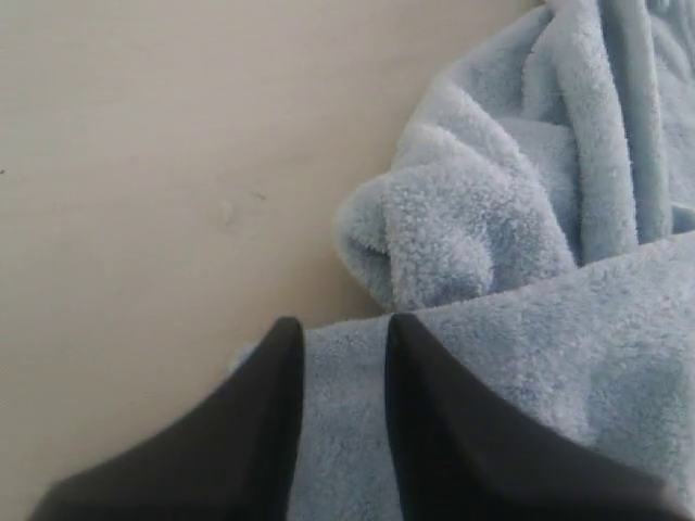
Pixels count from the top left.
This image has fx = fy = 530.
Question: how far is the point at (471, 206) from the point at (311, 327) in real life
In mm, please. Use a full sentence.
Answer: The point at (311, 327) and the point at (471, 206) sit about 74 mm from each other.

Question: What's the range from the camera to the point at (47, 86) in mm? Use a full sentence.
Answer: Seen from the camera, the point at (47, 86) lies at a depth of 202 mm.

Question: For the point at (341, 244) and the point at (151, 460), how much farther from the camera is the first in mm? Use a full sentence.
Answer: The point at (341, 244) is farther from the camera than the point at (151, 460) by 121 mm.

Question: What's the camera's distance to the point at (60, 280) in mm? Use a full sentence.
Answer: The distance between the camera and the point at (60, 280) comes out to 179 mm.

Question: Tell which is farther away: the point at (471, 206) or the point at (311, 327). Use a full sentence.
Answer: Of the point at (471, 206) and the point at (311, 327), the one farther from the camera is the point at (311, 327).

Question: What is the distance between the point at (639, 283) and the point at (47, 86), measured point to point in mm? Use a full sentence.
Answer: The distance from the point at (639, 283) to the point at (47, 86) is 222 mm.

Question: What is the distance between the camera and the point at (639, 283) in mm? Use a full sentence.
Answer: The camera sees the point at (639, 283) at a depth of 180 mm.

